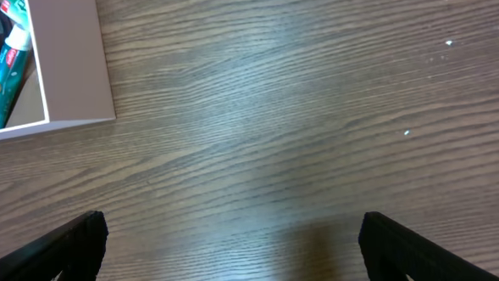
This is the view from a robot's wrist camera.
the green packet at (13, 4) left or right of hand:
Left.
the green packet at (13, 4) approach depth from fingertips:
252 millimetres.
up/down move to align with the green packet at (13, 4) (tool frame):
69 millimetres up.
